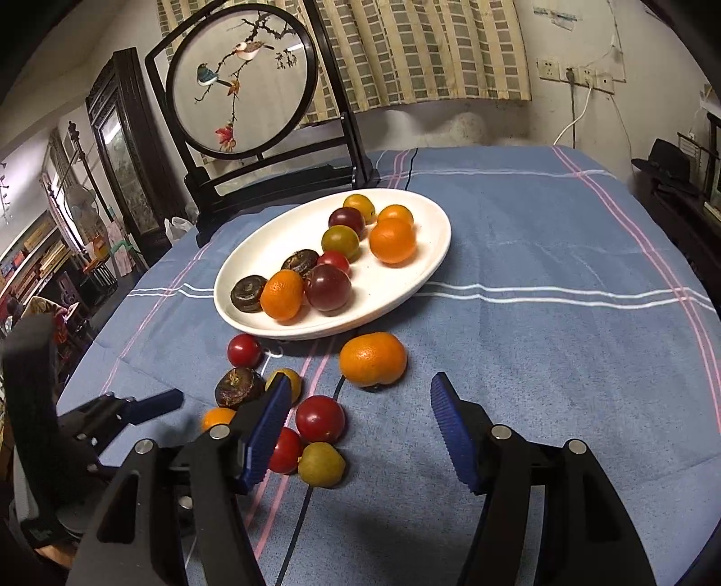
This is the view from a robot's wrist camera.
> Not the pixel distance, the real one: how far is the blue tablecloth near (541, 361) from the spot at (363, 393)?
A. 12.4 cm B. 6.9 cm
A.
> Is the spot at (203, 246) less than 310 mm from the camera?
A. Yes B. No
B.
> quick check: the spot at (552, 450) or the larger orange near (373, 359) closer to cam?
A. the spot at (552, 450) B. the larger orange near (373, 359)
A.
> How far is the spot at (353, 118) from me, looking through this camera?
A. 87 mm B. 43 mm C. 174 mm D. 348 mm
D.
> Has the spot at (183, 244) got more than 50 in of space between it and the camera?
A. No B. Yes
A.
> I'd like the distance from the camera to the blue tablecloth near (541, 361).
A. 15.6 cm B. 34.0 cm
A.
